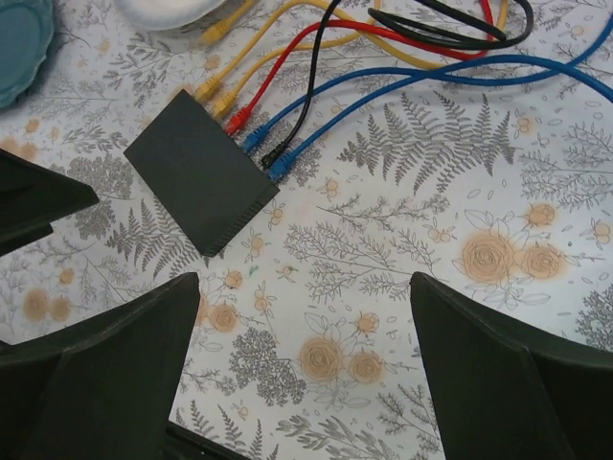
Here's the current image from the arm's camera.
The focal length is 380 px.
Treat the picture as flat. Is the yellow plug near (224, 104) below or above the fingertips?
above
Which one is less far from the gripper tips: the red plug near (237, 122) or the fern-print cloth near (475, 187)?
the fern-print cloth
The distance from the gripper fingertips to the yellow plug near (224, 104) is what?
approx. 12.0 inches
